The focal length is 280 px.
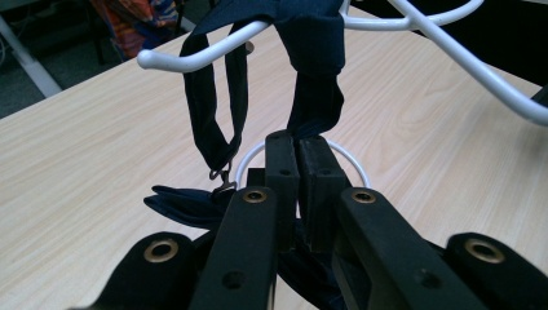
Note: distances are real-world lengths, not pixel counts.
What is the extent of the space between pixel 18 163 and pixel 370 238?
0.363m

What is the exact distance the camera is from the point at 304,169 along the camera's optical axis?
0.094 metres

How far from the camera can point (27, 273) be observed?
0.226 meters

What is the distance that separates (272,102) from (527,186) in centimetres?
29.9

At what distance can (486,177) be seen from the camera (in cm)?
30.4

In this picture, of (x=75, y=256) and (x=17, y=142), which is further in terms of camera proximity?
(x=17, y=142)

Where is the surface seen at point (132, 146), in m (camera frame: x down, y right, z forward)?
(-0.010, -0.156, 0.307)

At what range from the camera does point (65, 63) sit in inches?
54.93

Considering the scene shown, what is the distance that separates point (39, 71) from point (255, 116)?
5.003 ft

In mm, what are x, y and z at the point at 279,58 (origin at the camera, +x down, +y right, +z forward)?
(-143, 8, 416)

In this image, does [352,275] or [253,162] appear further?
[253,162]

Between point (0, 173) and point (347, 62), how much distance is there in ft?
1.428

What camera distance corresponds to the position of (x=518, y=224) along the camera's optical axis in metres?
0.272

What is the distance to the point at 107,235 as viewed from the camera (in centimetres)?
24.7

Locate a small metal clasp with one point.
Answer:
(221,175)

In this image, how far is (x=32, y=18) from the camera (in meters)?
1.612

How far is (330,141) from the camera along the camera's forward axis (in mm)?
320

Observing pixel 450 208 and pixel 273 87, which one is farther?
pixel 273 87

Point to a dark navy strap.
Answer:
[316,78]
